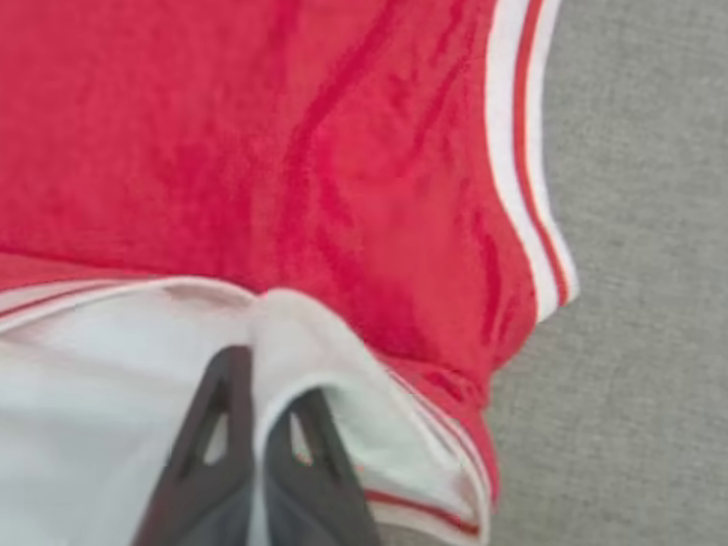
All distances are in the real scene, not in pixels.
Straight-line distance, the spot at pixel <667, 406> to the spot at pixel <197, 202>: 129mm.
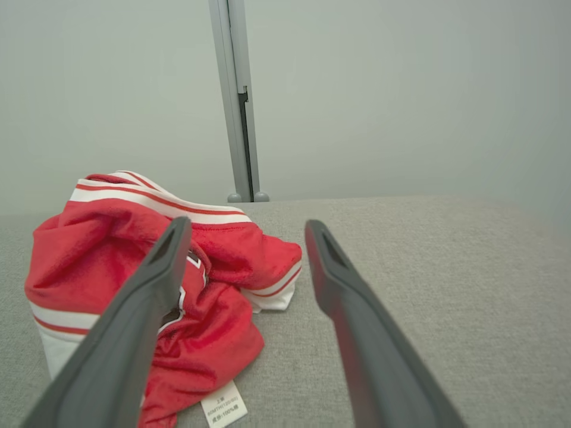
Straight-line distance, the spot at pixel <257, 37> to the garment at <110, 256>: 562mm.
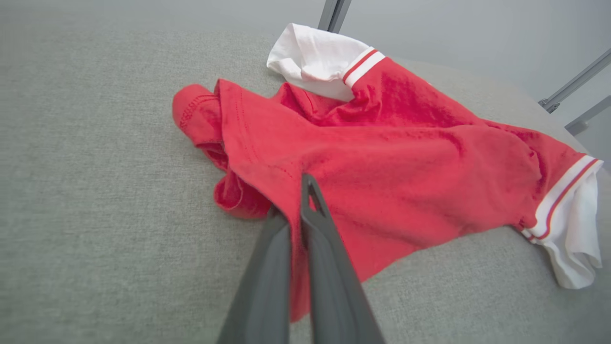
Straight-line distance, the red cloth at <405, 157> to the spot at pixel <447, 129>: 62mm.
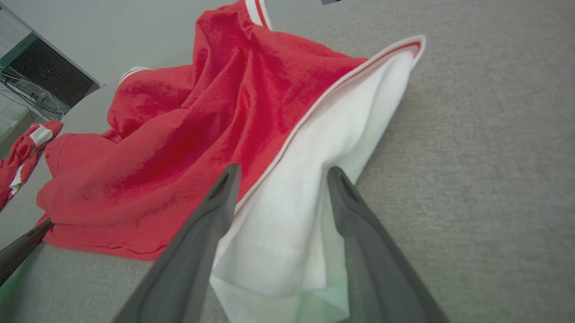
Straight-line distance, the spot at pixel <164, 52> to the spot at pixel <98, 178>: 728mm.
